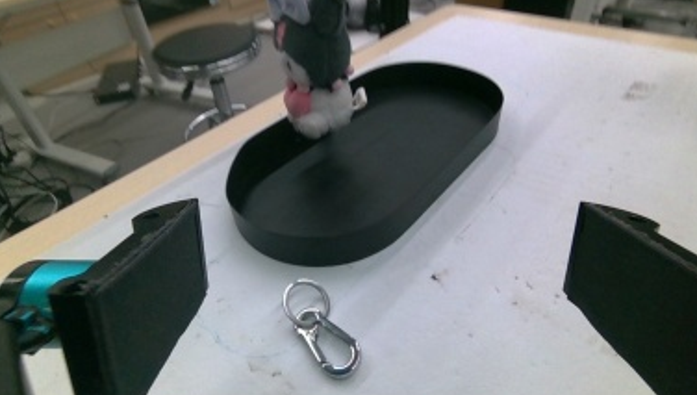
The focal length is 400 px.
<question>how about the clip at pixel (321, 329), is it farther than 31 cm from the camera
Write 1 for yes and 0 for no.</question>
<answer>0</answer>
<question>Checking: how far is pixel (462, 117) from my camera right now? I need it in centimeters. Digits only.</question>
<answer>41.0</answer>
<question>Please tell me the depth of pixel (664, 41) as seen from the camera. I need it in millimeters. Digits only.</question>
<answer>554</answer>
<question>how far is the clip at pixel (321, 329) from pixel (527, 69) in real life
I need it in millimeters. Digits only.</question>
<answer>413</answer>
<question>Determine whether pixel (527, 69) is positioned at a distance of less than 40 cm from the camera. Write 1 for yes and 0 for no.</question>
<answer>0</answer>
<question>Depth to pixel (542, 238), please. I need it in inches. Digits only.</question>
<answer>11.2</answer>
